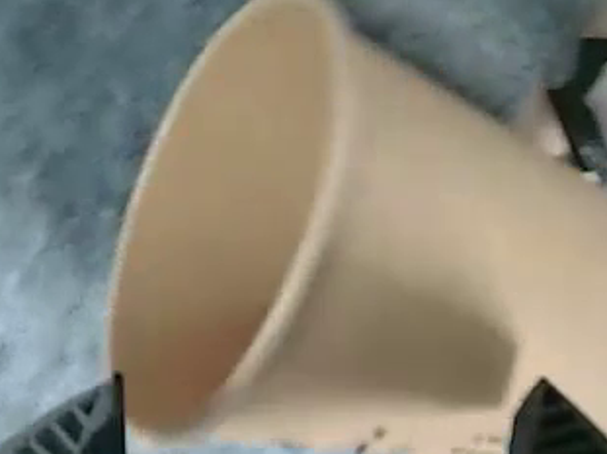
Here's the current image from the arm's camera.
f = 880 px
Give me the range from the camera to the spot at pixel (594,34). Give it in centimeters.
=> roughly 19.4 cm
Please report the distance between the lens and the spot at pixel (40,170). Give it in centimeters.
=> roughly 17.6 cm
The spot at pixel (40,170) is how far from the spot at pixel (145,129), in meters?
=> roughly 0.023 m
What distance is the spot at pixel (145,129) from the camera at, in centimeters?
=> roughly 17.8 cm
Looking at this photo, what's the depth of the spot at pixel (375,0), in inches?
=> roughly 7.1 in
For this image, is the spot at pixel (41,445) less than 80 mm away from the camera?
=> no
